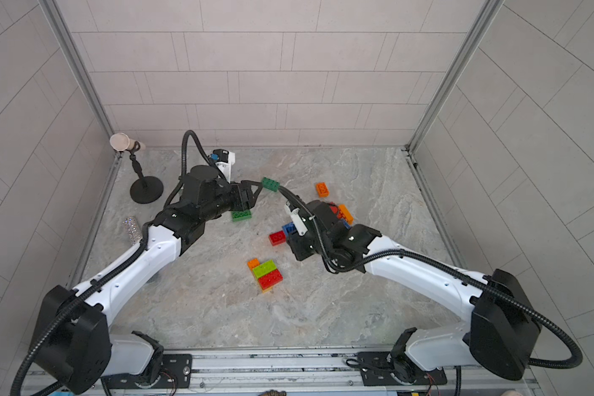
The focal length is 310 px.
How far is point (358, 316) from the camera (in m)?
0.822
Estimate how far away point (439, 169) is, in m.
1.082
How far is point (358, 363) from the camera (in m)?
0.741
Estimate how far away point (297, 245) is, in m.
0.731
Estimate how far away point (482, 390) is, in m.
0.710
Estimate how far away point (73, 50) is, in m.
0.913
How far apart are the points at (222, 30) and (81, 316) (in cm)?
79.4
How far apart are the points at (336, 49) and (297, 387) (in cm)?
91.6
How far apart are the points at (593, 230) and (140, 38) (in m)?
1.166
